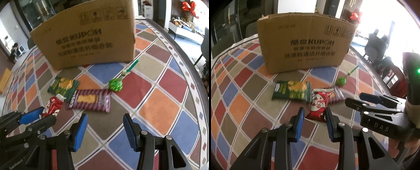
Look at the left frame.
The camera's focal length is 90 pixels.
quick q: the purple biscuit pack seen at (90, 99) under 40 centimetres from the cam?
Yes

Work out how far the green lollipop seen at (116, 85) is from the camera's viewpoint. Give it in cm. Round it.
Looks like 16 centimetres.

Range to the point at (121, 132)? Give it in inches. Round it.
About 5 inches from the camera.

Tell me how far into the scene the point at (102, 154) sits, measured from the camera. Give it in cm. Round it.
About 11 centimetres from the camera.

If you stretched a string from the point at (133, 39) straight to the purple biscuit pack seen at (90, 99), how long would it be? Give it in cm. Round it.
About 14 centimetres.

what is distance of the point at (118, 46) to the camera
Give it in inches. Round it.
Its depth is about 7 inches.

